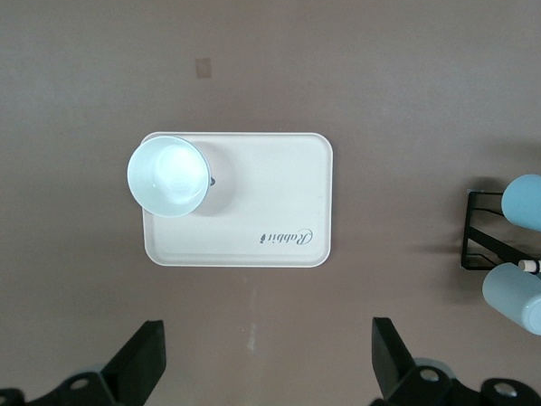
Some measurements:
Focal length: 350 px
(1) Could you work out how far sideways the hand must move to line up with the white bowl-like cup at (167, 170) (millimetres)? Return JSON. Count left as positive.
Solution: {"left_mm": 186}
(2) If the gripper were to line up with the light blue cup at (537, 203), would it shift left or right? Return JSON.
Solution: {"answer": "right"}
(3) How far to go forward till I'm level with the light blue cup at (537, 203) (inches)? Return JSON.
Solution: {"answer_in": 10.6}
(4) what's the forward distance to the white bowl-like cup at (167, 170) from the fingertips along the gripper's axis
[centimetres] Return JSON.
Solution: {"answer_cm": 39.2}
